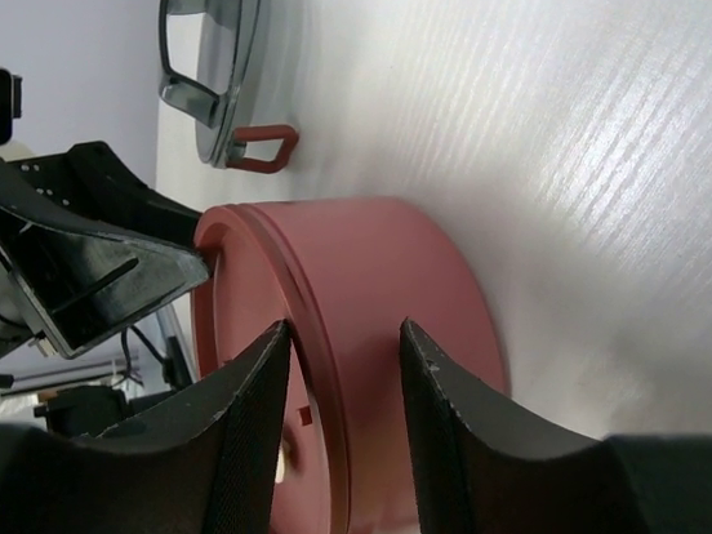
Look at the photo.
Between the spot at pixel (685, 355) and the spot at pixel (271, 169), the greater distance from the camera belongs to the spot at pixel (271, 169).
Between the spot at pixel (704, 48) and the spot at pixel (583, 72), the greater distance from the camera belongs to the spot at pixel (583, 72).
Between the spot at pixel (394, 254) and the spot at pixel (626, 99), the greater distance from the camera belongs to the spot at pixel (394, 254).
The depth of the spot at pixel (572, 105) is 139 millimetres.
